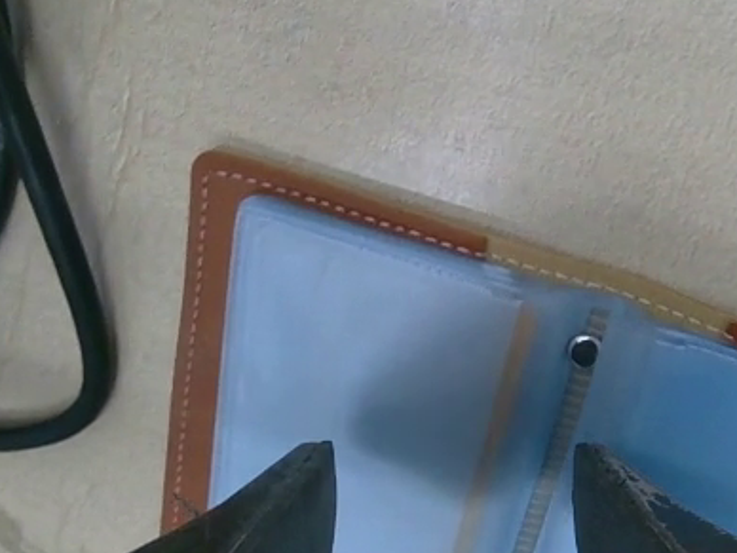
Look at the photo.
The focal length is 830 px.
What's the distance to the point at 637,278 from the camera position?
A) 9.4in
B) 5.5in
B
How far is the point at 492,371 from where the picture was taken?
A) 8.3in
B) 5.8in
B
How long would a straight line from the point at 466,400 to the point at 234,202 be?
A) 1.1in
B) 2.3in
B
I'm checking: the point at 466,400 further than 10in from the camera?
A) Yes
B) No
B
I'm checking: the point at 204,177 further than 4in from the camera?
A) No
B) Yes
B
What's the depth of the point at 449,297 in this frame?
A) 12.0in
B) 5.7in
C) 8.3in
B
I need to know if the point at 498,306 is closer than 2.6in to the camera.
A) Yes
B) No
B
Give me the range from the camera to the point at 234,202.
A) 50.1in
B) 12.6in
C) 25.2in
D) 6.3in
D
